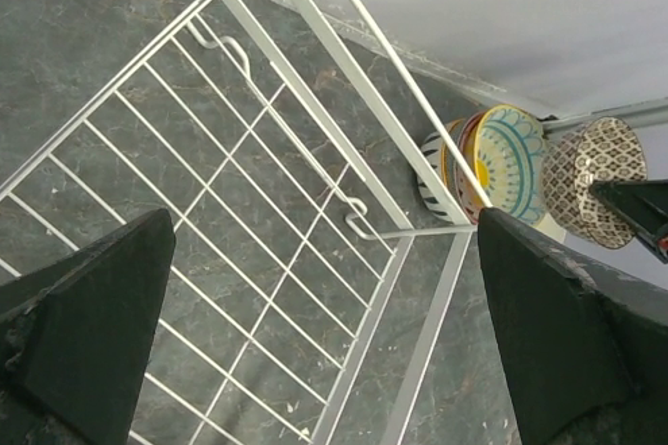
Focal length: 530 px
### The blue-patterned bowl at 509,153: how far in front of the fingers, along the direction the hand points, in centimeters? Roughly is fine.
27 cm

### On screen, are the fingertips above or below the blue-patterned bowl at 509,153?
Below

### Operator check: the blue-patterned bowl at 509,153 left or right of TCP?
Right

